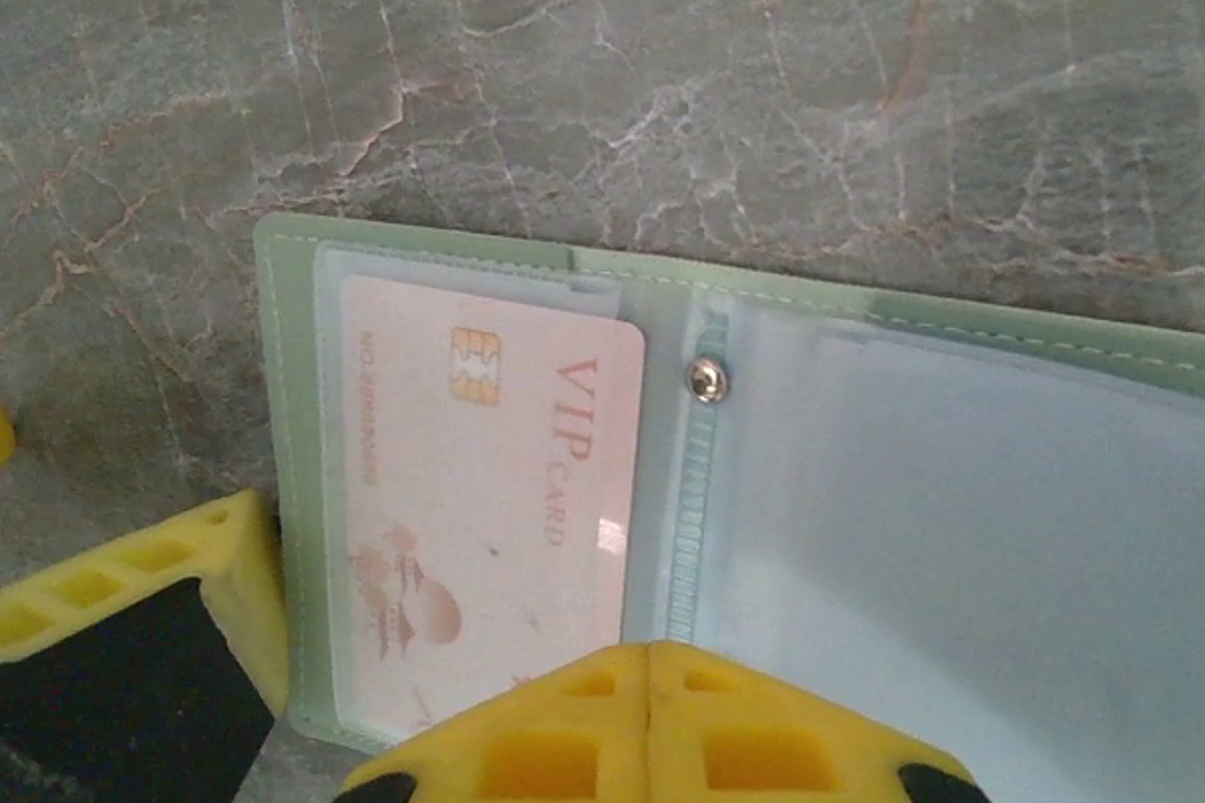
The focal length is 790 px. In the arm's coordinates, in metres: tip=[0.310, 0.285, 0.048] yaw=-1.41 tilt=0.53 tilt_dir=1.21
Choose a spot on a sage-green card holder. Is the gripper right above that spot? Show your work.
Sage-green card holder: at (1203, 379)
Spot straight below the gripper: (739, 580)
Error right in the picture ≈ 0.055 m
Error up in the picture ≈ 0.036 m
Picture right, in the arm's axes = (cos(yaw), sin(yaw)) = (cos(-1.41), sin(-1.41)) = (0.160, -0.987)
Picture up, in the arm's axes = (-sin(yaw), cos(yaw)) = (0.987, 0.160)
Move = error right × picture right + error up × picture up = 0.055 × (0.160, -0.987) + 0.036 × (0.987, 0.160) = (0.044, -0.049) m
Target = tip + move = (0.310, 0.285) + (0.044, -0.049) = (0.354, 0.236) m
Distance to move = √(0.044² + (-0.049)²) = 0.066 m
Lined up (within 0.02 m)? 0.066 ≥ 0.02, so no
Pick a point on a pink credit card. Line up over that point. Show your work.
Pink credit card: at (479, 490)
Spot straight below the gripper: (739, 580)
Error right in the picture ≈ -0.048 m
Error up in the picture ≈ 0.007 m
Picture right, in the arm's axes = (cos(yaw), sin(yaw)) = (cos(-1.41), sin(-1.41)) = (0.160, -0.987)
Picture up, in the arm's axes = (-sin(yaw), cos(yaw)) = (0.987, 0.160)
Move = error right × picture right + error up × picture up = -0.048 × (0.160, -0.987) + 0.007 × (0.987, 0.160) = (-0.001, 0.048) m
Target = tip + move = (0.310, 0.285) + (-0.001, 0.048) = (0.309, 0.333) m
Distance to move = √((-0.001)² + 0.048²) = 0.048 m
Lined up already (within 0.02 m)? 0.048 ≥ 0.02, so no
